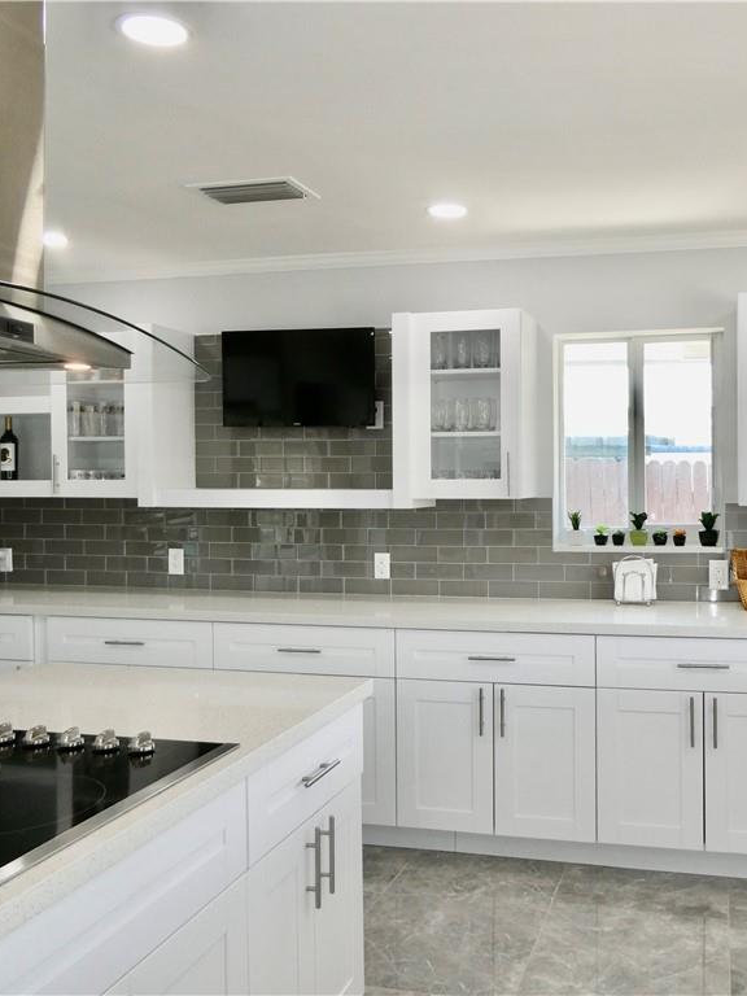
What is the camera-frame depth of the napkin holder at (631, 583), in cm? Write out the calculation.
Opposite edges: (634, 556), (634, 604)
Real size parallel to the image plane ≈ 19.7 cm
Apparent size = 604 - 556 = 48 px
Focal length ≈ 920 px
Distance = focal length · real size / apparent size = 920 · 19.7 / 48 = 377.6 cm
